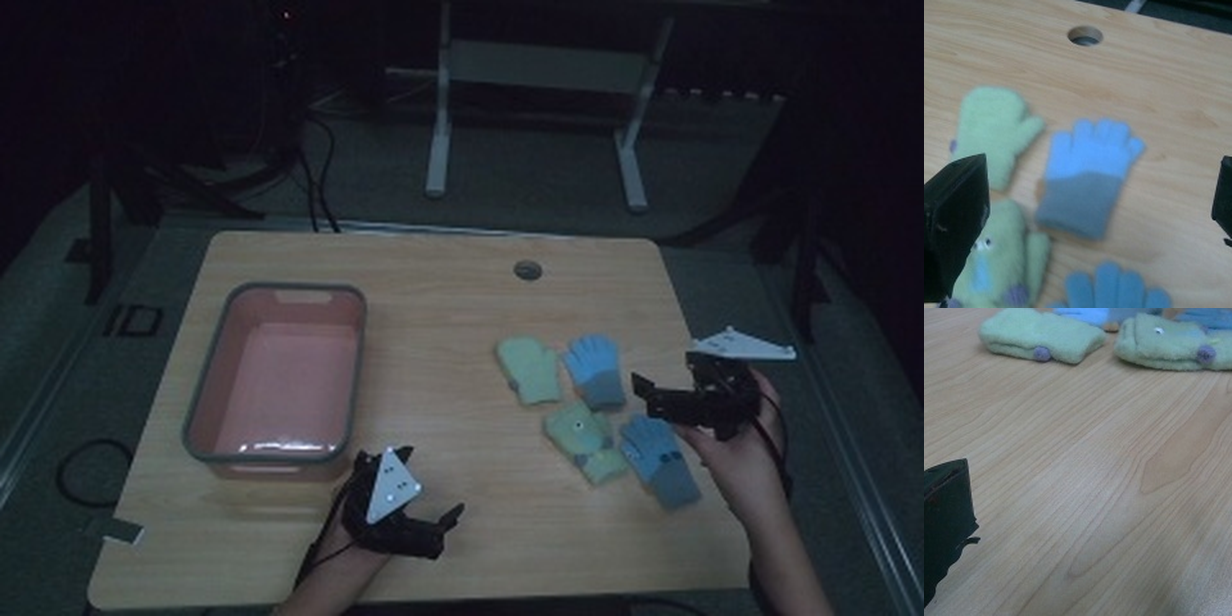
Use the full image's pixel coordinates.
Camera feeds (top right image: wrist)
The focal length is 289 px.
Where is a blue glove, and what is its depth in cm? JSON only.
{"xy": [1087, 176], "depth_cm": 25.5}
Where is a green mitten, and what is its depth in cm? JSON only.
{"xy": [993, 131], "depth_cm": 27.0}
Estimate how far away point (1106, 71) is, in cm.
35.7
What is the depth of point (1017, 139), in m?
0.269
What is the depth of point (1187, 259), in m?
0.229
